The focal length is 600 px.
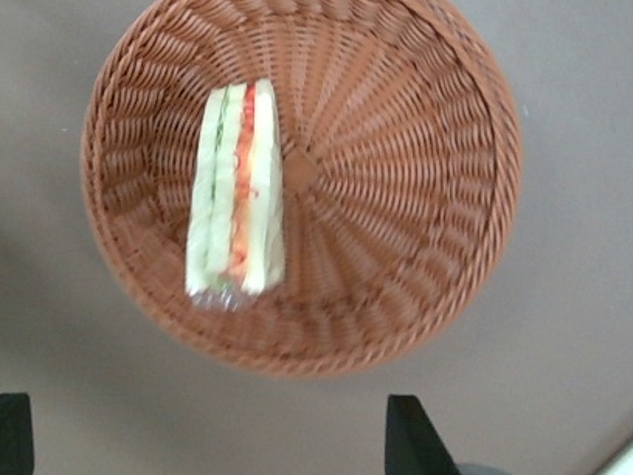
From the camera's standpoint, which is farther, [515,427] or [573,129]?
[515,427]

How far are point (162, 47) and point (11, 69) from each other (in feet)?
0.447

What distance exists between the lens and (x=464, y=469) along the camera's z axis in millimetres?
540

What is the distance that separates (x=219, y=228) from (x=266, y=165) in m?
0.051

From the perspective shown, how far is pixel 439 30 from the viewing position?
0.368 metres

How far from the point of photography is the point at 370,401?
1.705 feet

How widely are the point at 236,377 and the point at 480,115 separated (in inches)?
11.39

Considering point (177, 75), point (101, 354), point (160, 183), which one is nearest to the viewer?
point (177, 75)

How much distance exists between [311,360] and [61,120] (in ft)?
0.867

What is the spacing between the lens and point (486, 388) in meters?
0.515

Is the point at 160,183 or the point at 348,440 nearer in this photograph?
the point at 160,183

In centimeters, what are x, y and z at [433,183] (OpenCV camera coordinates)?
(8.4, -3.9, 44.7)

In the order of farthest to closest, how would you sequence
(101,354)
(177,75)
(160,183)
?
(101,354)
(160,183)
(177,75)

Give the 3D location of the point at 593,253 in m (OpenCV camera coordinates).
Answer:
(0.208, 0.012, 0.476)

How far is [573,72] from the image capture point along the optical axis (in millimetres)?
433

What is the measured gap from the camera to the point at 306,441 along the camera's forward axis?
534mm

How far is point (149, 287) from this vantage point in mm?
437

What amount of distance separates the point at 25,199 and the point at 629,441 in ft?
1.750

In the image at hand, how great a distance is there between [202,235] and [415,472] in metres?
0.256

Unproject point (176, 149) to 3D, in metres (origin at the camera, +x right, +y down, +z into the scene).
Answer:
(-0.105, -0.066, 0.441)

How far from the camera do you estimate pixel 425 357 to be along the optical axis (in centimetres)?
50.6

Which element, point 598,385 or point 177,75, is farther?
point 598,385

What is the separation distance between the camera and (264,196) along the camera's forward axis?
370mm
